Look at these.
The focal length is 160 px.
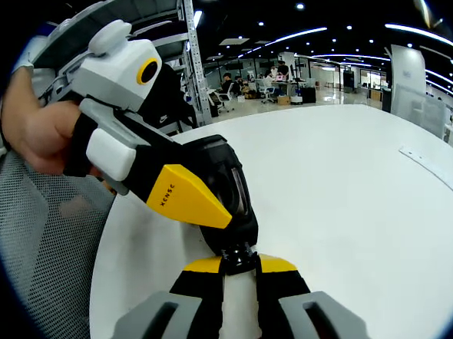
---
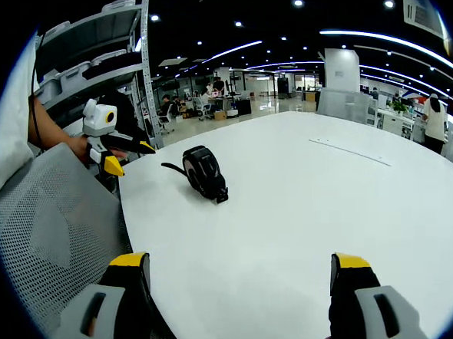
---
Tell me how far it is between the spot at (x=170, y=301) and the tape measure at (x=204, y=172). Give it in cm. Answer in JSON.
{"result_cm": 20.7}
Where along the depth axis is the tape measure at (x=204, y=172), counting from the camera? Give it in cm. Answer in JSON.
{"result_cm": 27.8}
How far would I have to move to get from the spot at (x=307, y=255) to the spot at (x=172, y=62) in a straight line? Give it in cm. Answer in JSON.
{"result_cm": 624.3}
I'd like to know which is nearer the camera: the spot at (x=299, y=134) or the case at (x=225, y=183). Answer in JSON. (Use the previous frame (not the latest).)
{"result": "case at (x=225, y=183)"}
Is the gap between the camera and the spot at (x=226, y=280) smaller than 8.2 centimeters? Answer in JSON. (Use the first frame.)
{"result": false}
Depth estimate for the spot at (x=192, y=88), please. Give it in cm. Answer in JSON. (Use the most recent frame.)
{"result_cm": 550.2}
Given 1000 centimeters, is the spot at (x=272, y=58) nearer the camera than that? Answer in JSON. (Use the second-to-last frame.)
{"result": true}
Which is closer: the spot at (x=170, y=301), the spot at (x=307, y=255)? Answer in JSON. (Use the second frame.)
{"result": "spot at (x=170, y=301)"}
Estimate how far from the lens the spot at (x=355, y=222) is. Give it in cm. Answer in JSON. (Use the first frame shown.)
{"result_cm": 12.1}
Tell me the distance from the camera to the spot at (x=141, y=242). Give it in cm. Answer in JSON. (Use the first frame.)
{"result_cm": 15.4}
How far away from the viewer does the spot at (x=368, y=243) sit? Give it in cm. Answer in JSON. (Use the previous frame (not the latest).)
{"result_cm": 9.6}
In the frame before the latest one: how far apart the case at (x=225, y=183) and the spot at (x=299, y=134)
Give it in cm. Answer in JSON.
{"result_cm": 28.8}
